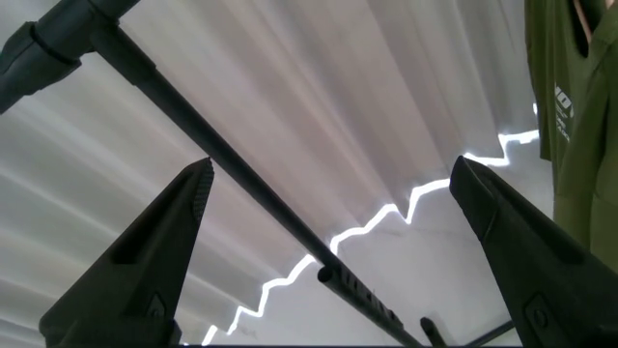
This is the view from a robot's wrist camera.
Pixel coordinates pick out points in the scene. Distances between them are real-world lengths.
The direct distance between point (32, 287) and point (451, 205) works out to 59 inches.
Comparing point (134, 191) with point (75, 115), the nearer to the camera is point (75, 115).
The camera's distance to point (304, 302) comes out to 52 inches.
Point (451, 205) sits 48 inches from the camera.
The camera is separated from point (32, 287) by 40 inches.
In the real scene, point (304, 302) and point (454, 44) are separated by 44 inches, point to point.
